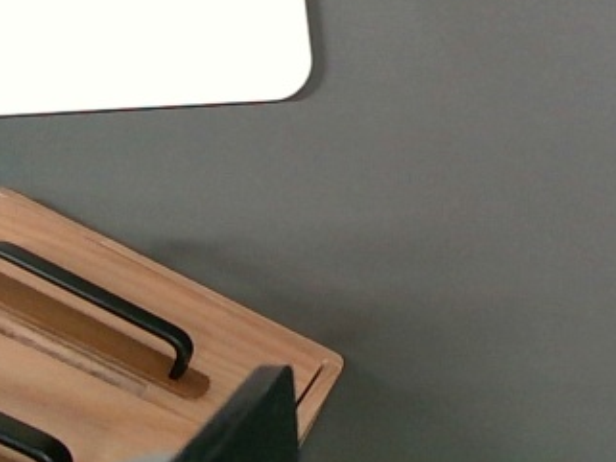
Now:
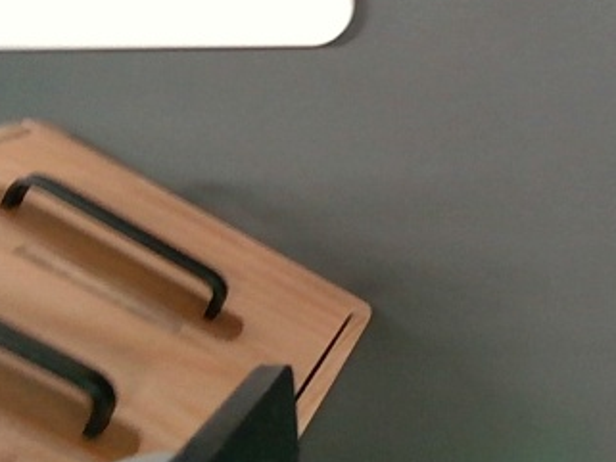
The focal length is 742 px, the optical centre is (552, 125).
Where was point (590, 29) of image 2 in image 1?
[545, 72]
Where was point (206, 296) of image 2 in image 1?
[171, 355]
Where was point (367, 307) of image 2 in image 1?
[339, 358]
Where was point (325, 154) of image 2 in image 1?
[291, 207]
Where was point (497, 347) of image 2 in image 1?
[472, 392]
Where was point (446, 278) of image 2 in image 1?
[416, 325]
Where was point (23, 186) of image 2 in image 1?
out of view
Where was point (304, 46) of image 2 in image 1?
[265, 101]
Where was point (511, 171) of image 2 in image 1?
[476, 215]
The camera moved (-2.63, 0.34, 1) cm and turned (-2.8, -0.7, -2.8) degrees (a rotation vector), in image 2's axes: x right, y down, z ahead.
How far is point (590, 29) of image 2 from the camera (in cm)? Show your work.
Match in image 1: (545, 72)
Lens distortion: small
Without the rotation = (545, 72) rotated by (2.8, 0.7, 2.8) degrees = (558, 35)
Parallax in x = 558 - 590 = -32 px
Pixels from centre = 558 - 552 = 6 px
Depth = (focal length × move right - pixels from centre × move ahead) / parallax = (742 × (-2.63) - 6 × 1) / (-32) = (-1951.46 - 6) / (-32) = -1957.46 / (-32) = 61.2 cm
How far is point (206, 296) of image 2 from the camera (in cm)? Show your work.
Match in image 1: (171, 355)
Lens distortion: small
Without the rotation = (171, 355) rotated by (2.8, 0.7, 2.8) degrees = (178, 296)
Parallax in x = 178 - 206 = -28 px
Pixels from centre = 178 - 552 = -374 px
Depth = (focal length × move right - pixels from centre × move ahead) / parallax = (742 × (-2.63) - (-374) × 1) / (-28) = (-1951.46 - (-374)) / (-28) = -1577.46 / (-28) = 56.3 cm
